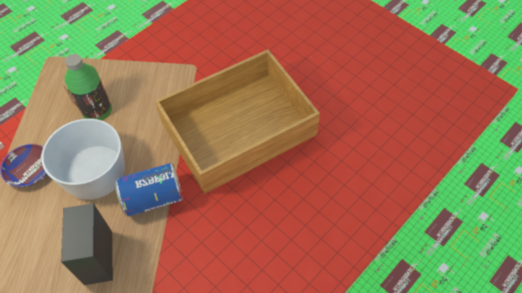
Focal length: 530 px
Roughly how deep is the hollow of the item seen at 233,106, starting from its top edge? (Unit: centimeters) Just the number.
7
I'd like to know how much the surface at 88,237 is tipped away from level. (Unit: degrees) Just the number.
1
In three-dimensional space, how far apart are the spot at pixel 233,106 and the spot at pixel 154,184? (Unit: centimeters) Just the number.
27
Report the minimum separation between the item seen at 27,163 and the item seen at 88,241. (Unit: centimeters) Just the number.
14
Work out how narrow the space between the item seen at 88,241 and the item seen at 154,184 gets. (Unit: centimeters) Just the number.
3
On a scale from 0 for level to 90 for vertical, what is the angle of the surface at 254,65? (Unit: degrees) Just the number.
90
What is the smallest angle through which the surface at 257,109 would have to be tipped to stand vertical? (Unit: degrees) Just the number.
90
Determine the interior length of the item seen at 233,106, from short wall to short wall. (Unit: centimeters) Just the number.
25
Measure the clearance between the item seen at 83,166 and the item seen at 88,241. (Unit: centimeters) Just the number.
6
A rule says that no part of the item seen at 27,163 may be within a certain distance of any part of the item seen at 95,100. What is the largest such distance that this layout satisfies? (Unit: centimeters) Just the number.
10
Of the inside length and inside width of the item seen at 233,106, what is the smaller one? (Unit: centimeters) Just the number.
18
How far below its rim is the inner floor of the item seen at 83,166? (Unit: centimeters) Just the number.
8
